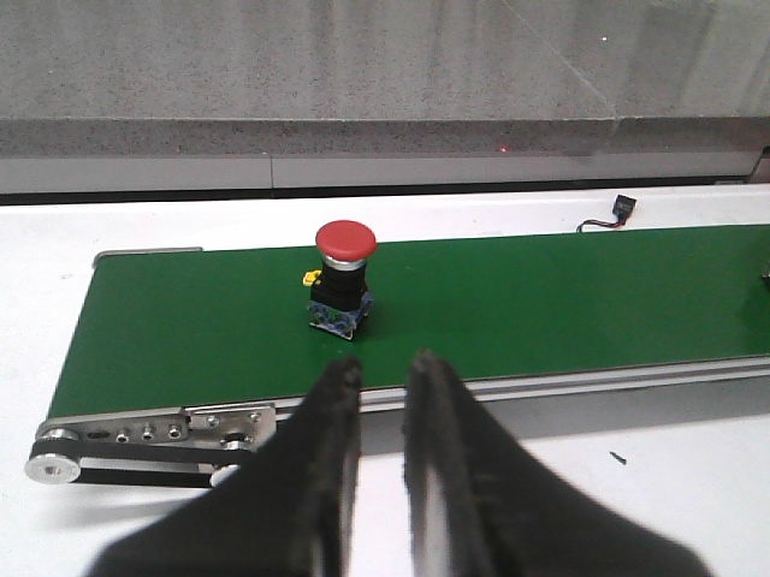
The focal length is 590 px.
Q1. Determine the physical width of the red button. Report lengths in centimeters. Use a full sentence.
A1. The physical width of the red button comes out to 3.8 centimetres.

